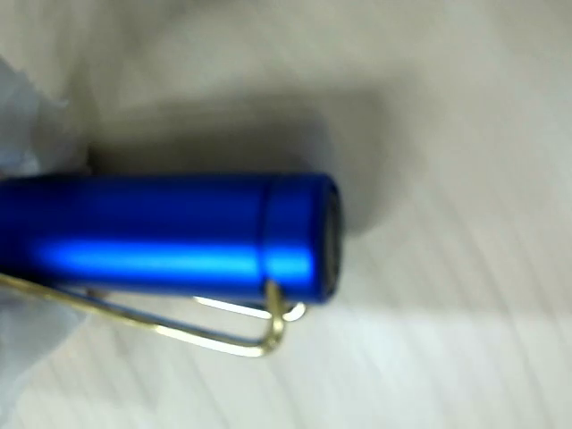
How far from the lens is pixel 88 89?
0.188ft

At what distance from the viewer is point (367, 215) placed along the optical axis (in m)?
0.05

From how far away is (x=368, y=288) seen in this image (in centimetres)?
5.1

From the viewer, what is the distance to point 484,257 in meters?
0.05

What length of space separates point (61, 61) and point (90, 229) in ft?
0.09

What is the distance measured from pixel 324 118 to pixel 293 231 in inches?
0.59

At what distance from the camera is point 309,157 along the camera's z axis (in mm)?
52

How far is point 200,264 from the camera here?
44 mm

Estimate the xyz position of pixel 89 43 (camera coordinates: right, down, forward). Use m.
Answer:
(-0.028, -0.023, 0.057)

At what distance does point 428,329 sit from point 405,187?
0.045 ft

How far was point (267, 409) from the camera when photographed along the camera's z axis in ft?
0.17

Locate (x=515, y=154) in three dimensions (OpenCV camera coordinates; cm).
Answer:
(2.0, -0.7, 4.8)

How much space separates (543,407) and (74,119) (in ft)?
0.21

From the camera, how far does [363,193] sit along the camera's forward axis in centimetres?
5.1

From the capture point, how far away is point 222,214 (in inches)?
1.70

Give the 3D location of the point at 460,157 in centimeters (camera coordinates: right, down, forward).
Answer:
(1.4, -0.7, 4.8)
